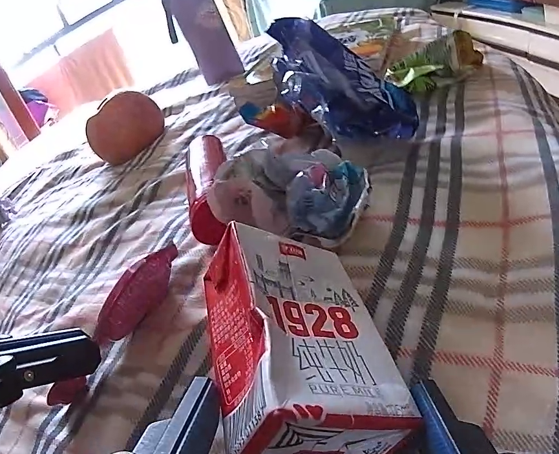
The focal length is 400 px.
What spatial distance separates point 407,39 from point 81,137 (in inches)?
22.12

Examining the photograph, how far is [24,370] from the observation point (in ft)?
0.457

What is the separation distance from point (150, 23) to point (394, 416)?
13.620ft

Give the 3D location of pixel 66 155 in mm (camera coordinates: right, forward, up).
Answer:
(-345, 576, 126)

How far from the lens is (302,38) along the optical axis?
0.746 feet

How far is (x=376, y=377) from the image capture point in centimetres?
10.3

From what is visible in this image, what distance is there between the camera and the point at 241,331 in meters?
0.111

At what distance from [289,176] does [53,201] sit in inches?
15.30

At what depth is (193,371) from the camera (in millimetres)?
163

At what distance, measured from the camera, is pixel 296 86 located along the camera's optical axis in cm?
22.0

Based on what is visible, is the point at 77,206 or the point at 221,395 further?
the point at 77,206

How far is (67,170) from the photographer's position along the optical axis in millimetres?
504

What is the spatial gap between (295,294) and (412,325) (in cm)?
5.3

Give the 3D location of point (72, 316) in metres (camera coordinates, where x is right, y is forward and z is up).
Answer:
(-0.136, 0.230, -0.054)

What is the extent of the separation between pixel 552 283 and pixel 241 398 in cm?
12.3

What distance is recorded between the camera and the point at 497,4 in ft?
3.736

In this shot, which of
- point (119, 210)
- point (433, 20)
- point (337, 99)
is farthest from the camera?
point (433, 20)

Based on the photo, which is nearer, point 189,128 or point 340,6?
point 189,128

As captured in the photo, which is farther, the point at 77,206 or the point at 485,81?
the point at 77,206

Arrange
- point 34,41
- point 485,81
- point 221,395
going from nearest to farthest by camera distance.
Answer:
point 221,395 < point 485,81 < point 34,41

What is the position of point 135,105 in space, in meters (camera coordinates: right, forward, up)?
(-0.168, 0.429, 0.145)

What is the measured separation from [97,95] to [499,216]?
4.006 m

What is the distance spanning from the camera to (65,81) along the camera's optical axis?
3.261 meters
